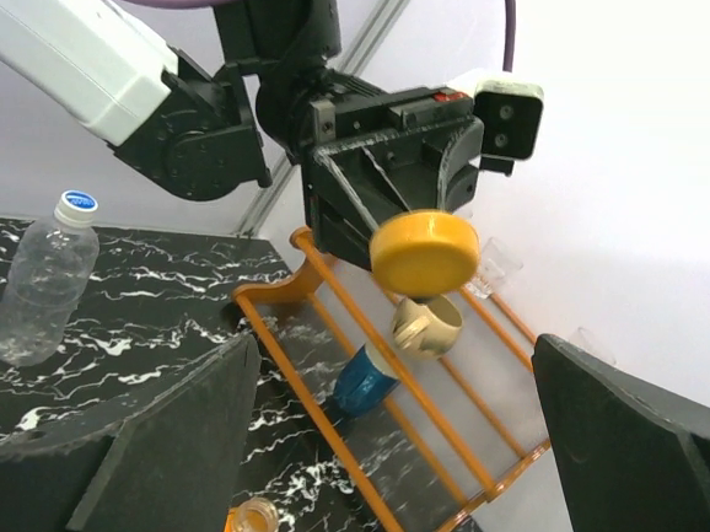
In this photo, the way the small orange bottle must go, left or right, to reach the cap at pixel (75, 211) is left.
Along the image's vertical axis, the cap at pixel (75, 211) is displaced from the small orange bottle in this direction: up.
